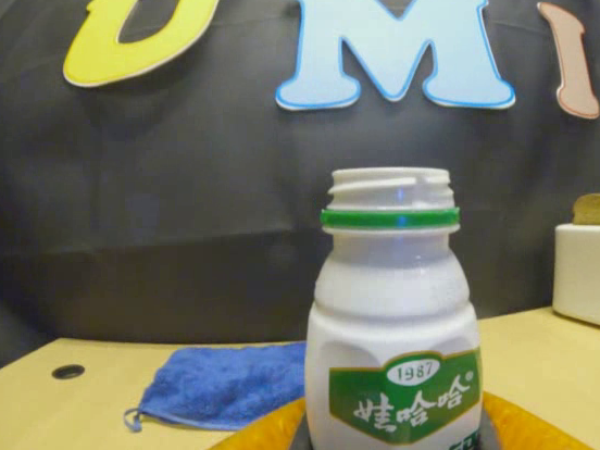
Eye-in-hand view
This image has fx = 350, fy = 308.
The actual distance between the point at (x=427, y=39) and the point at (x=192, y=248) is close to 53 cm.
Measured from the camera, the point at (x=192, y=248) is 50 cm away.
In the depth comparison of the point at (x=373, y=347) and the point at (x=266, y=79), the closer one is the point at (x=373, y=347).
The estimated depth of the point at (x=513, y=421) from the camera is 9 cm.
